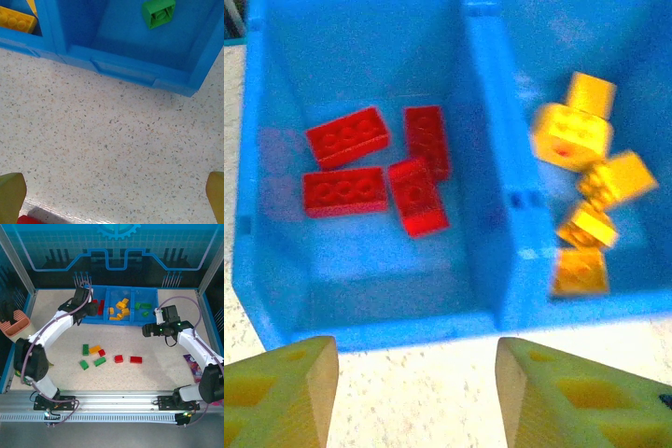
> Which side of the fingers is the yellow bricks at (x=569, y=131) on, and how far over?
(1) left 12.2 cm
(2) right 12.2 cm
(2) right 12.2 cm
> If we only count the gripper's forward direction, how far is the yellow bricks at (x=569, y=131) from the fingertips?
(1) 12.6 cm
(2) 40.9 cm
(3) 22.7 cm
(3) 22.7 cm
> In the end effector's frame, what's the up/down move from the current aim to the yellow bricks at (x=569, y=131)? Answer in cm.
up 0.6 cm
